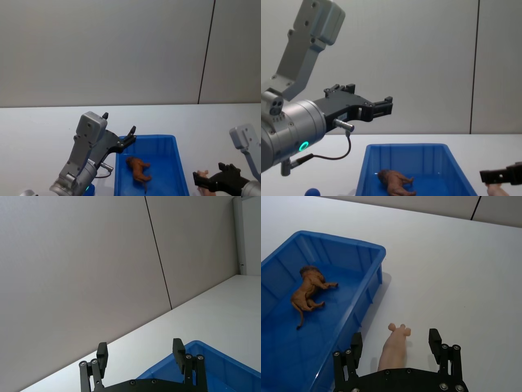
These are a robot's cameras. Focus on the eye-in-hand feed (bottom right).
Relative to the camera, is the point at column 297, row 319 nearer than the point at column 270, row 221? Write 1 for yes and 0 for no. 1
How far is the box located at column 342, row 238 from me, looking through this camera (cm)? approximately 28.4 cm
quick q: the point at column 441, row 287 farther from cam than the point at column 511, row 378? Write 1 for yes and 0 for no. 1
